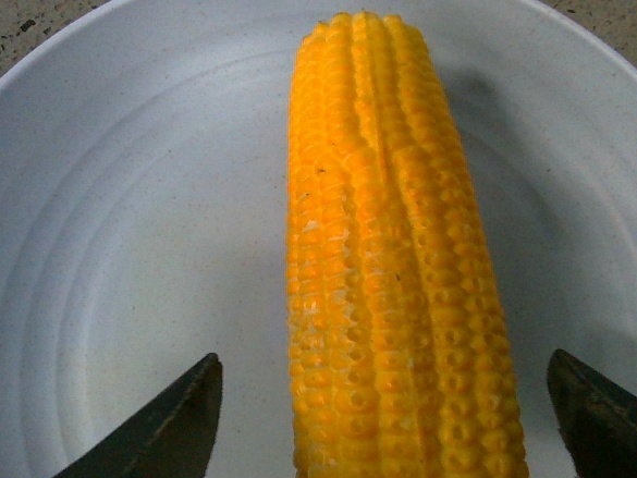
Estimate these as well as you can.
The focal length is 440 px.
> In the picture, would the plate located at (144, 119) be moved right or left to get to the corn? Return JSON.
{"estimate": "right"}
> With a forward move of 7 cm, do the fingertips end up beyond where they'd be level with the plate located at (144, 119)? Return JSON.
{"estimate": true}
> In the image, to move the corn to the plate located at (144, 119), is the direction down or up? Return JSON.
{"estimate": "up"}
> quick depth q: does the plate located at (144, 119) need to go farther from the cam or closer to the cam to get to the corn? Return JSON.
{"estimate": "closer"}
